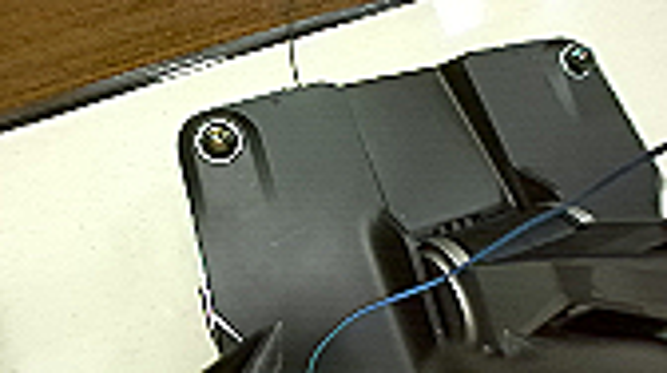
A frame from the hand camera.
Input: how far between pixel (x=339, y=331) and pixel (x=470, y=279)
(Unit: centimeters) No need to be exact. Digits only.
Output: 15
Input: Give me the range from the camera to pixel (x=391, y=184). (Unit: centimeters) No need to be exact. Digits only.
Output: 49
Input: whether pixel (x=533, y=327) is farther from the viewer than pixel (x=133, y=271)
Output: nope
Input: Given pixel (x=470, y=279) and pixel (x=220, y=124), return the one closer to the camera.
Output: pixel (x=470, y=279)
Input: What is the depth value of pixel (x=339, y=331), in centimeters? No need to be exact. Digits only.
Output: 40
